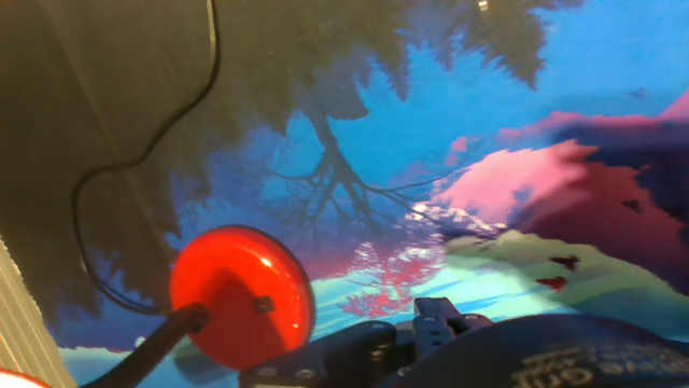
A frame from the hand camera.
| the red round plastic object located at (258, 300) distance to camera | 17 inches |
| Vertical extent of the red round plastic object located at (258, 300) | 1 inch |
